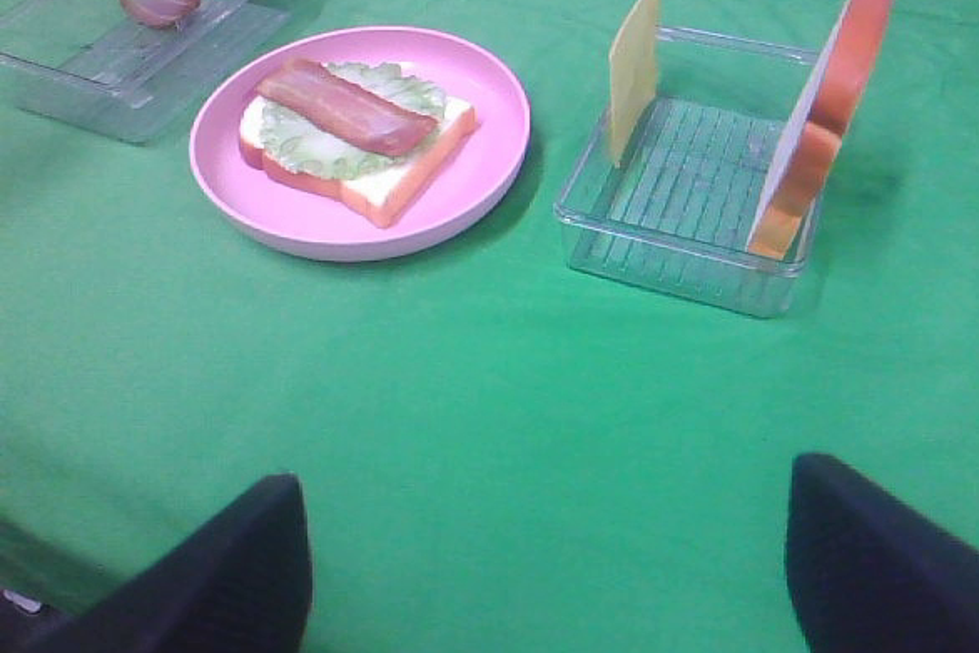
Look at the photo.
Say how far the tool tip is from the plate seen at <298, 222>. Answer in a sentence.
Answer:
The fingertips are 412 mm from the plate seen at <298, 222>.
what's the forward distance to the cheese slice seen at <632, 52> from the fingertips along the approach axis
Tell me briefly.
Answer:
Approximately 426 mm.
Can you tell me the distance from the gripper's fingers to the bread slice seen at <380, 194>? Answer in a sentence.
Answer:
It measures 389 mm.
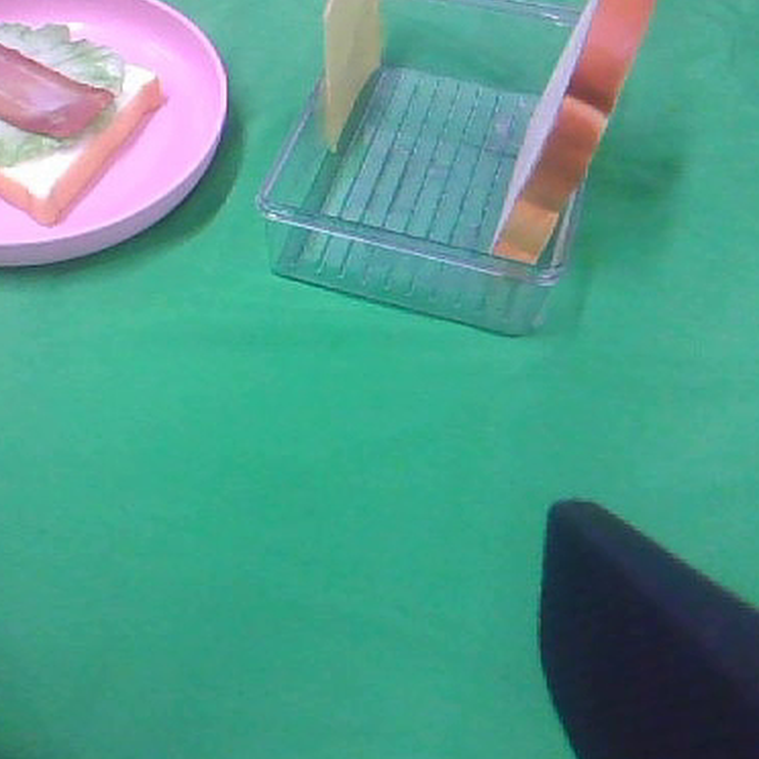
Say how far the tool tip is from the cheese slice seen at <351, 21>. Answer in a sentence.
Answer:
The fingertips are 434 mm from the cheese slice seen at <351, 21>.
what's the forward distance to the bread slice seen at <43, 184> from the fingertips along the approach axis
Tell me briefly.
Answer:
Approximately 378 mm.
